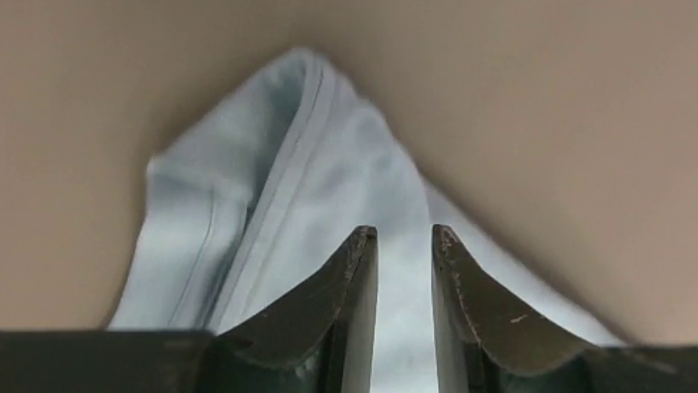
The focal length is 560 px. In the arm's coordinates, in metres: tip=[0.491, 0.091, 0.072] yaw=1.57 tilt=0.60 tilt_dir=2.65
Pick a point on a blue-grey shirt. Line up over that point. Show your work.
Blue-grey shirt: at (280, 183)
Going straight down, the gripper lands at: (365, 184)
Error right in the image ≈ -0.029 m
Error up in the image ≈ 0.007 m
Image right, in the arm's axes = (cos(yaw), sin(yaw)) = (cos(1.57), sin(1.57)) = (0.001, 1.000)
Image up, in the arm's axes = (-sin(yaw), cos(yaw)) = (-1.000, 0.001)
Move = error right * image right + error up * image up = -0.029 * (0.001, 1.000) + 0.007 * (-1.000, 0.001) = (-0.007, -0.029) m
Target = tip + move = (0.491, 0.091) + (-0.007, -0.029) = (0.484, 0.062) m
Distance to move = sqrt((-0.007)^2 + (-0.029)^2) = 0.030 m
Lined up already (within 0.02 m)? 0.030 >= 0.02, so no
